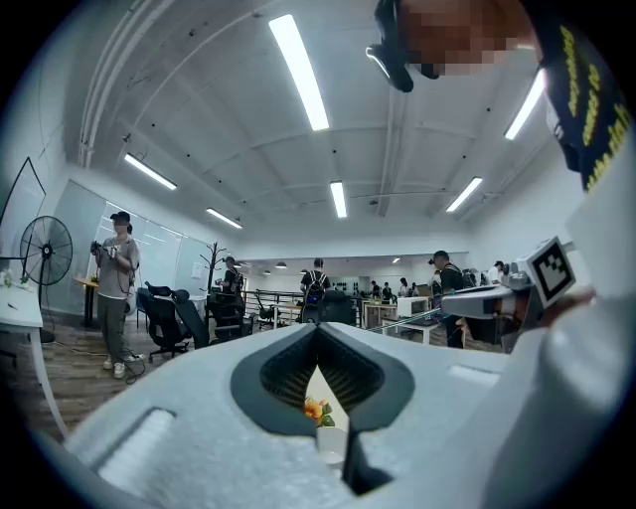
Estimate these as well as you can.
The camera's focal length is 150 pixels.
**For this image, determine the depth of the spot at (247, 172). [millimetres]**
3080 millimetres

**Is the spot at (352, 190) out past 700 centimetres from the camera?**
No

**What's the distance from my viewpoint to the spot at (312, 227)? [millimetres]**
4773 millimetres

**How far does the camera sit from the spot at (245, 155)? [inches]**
102.9 inches

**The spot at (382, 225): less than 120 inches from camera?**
No

